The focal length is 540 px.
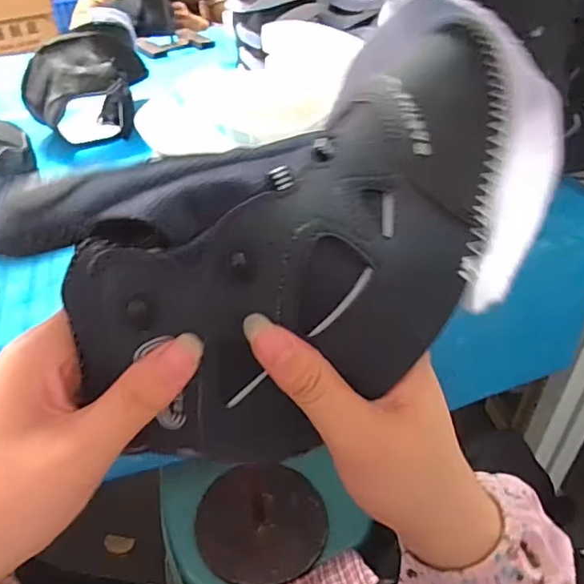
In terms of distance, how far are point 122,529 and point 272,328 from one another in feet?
3.599

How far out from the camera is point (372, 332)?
0.215 m

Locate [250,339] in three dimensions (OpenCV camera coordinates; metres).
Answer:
(-0.016, 0.018, 0.207)

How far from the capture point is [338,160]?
0.760ft

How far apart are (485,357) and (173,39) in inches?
43.88

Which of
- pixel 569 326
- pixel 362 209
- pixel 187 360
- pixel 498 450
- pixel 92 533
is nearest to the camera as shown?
pixel 187 360

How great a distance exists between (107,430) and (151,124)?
0.656m

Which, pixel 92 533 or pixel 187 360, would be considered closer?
pixel 187 360

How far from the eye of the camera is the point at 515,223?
0.696 feet

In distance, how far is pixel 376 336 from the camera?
0.705 feet

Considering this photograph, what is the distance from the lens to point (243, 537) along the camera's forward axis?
26.67 inches

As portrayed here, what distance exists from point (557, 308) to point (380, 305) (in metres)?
0.594

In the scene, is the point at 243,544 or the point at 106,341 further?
the point at 243,544

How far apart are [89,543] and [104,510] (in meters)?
0.068

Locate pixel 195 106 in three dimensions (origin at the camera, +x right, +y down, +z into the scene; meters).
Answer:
(-0.140, -0.267, 0.781)

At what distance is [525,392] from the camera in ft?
4.074

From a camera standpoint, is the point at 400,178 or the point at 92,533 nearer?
the point at 400,178

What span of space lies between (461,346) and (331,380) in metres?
0.526

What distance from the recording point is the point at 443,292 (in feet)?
0.687

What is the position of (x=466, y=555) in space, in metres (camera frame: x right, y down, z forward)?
(0.071, 0.108, 0.227)

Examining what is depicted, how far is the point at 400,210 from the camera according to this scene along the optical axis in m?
0.224

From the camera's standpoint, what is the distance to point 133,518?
1.135 meters

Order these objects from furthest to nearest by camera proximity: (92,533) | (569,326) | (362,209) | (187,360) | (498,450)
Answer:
(92,533)
(569,326)
(498,450)
(362,209)
(187,360)
